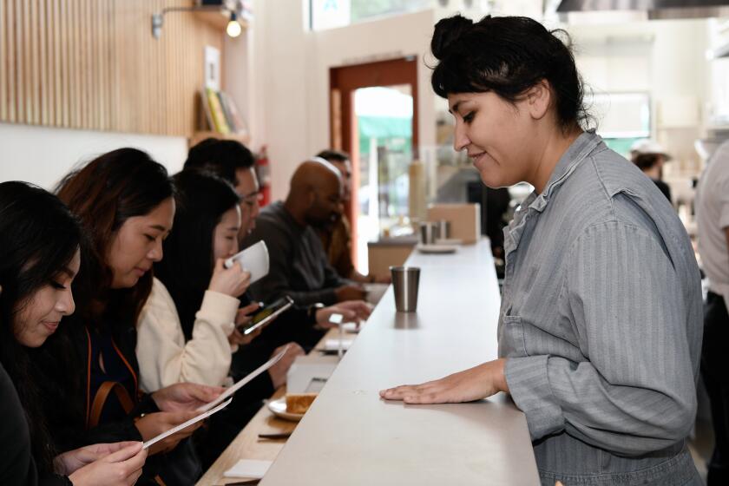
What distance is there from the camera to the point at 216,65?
737 cm

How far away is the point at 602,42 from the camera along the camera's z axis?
10.3m

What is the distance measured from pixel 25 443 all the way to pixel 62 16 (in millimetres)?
3982

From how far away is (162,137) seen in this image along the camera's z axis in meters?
6.16

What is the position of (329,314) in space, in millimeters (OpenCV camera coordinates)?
(-146, 297, 3559)

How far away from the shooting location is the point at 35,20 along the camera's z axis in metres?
4.37

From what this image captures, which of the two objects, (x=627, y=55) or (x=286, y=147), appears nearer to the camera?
(x=286, y=147)

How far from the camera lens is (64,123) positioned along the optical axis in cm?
469

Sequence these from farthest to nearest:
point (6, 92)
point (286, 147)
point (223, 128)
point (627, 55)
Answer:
point (627, 55), point (286, 147), point (223, 128), point (6, 92)

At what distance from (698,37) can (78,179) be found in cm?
959

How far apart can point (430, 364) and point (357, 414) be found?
14.1 inches

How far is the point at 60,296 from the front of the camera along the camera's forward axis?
5.11 ft

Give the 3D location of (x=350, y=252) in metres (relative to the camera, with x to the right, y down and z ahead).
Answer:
(-0.09, 0.07, 5.63)

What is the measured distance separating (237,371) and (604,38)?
8133 millimetres

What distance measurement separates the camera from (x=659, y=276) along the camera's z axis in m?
1.19

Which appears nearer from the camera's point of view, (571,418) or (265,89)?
(571,418)

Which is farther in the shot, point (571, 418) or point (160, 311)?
point (160, 311)

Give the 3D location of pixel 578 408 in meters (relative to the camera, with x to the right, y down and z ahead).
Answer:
(0.31, 0.24, 1.23)

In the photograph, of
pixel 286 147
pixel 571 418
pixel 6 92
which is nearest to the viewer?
pixel 571 418

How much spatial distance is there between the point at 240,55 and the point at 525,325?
21.9 ft

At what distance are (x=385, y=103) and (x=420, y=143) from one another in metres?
0.68

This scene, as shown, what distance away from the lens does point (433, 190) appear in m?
6.42

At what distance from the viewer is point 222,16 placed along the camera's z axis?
6.86 meters
